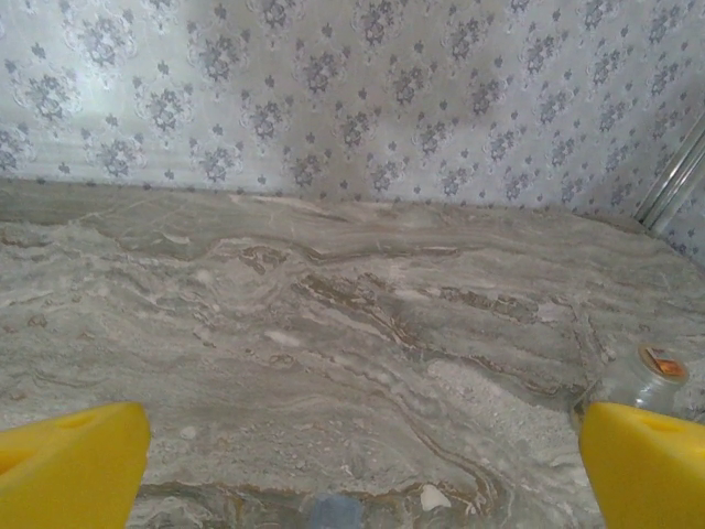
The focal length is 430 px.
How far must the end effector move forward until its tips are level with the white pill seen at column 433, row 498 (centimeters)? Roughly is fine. 14 cm
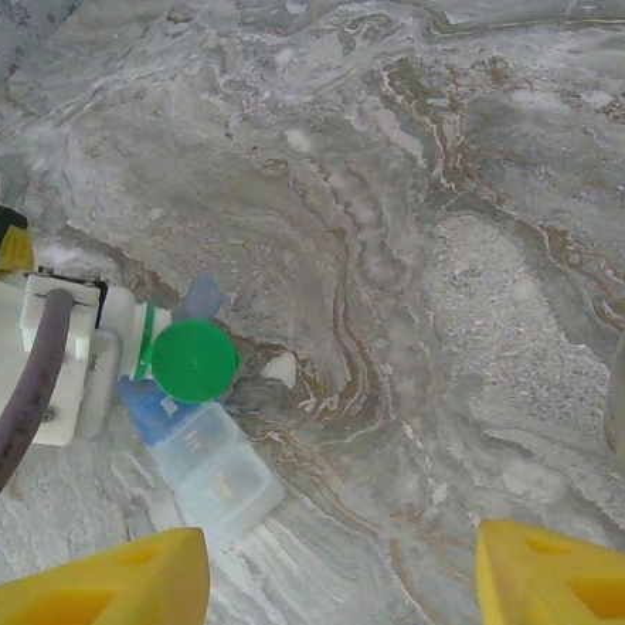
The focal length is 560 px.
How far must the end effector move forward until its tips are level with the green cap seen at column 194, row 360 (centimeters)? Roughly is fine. 14 cm
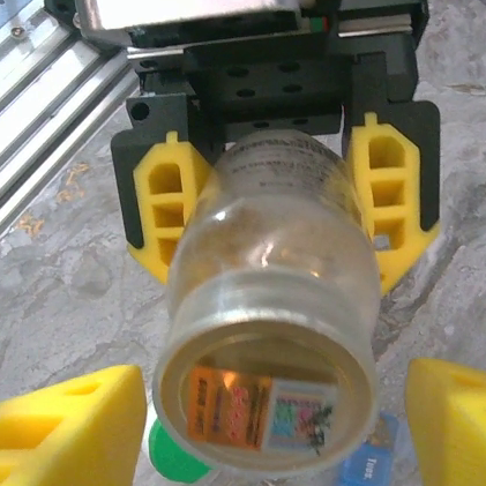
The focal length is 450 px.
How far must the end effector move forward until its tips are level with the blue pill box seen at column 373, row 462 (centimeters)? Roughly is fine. 17 cm
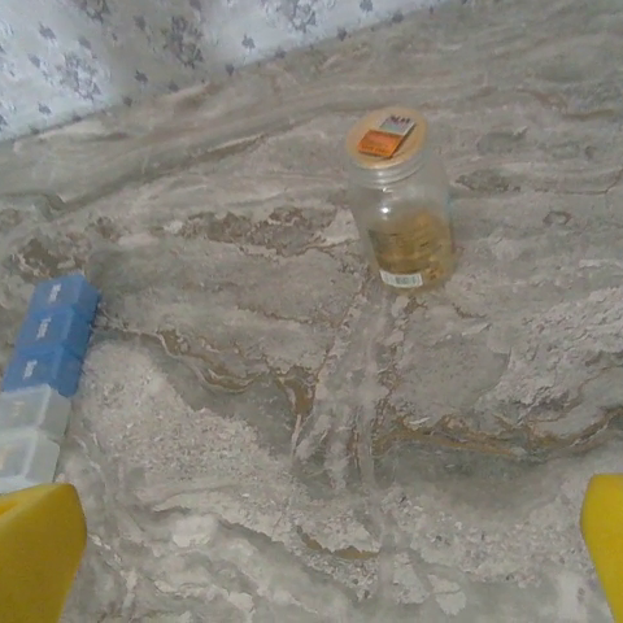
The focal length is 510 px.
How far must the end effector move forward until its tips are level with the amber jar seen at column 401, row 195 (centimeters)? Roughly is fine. 16 cm
